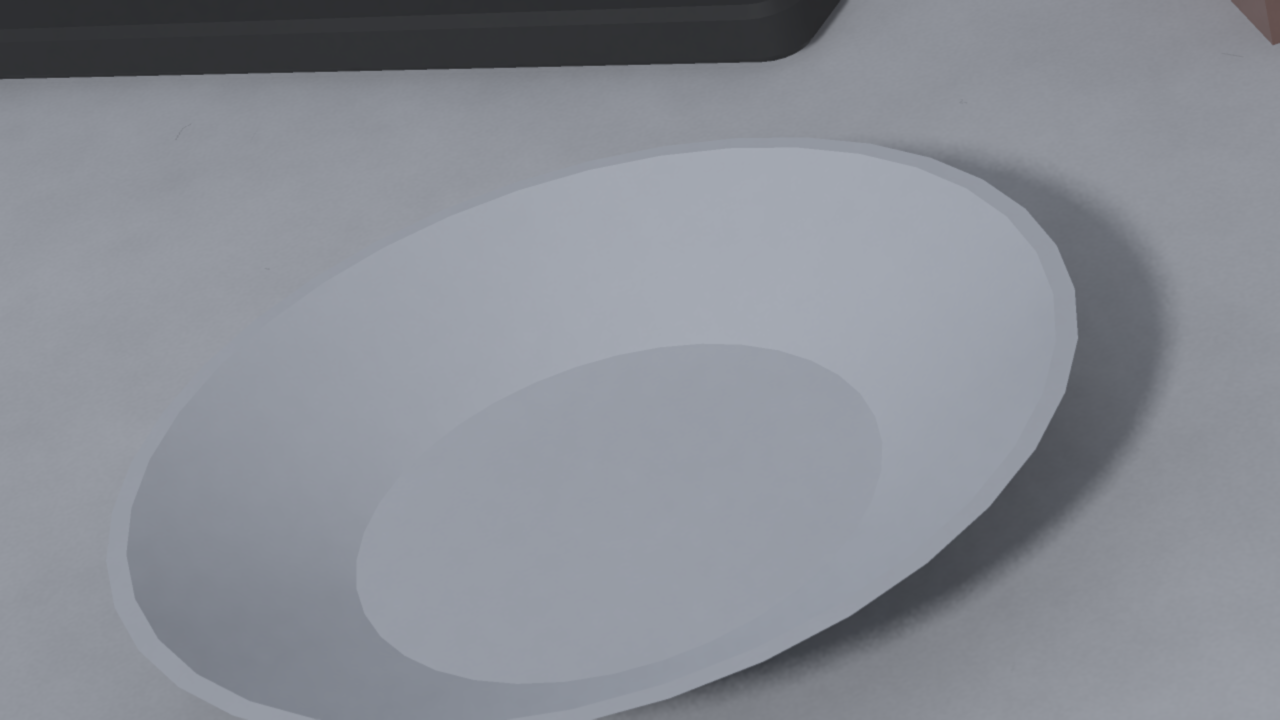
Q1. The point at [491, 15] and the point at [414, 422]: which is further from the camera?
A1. the point at [491, 15]

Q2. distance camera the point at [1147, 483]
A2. 40.6 centimetres

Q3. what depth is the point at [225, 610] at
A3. 41.5 centimetres

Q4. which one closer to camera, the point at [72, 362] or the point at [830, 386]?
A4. the point at [830, 386]

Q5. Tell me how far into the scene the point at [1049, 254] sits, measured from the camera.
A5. 42.0 centimetres

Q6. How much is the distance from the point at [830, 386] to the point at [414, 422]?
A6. 6.6 centimetres

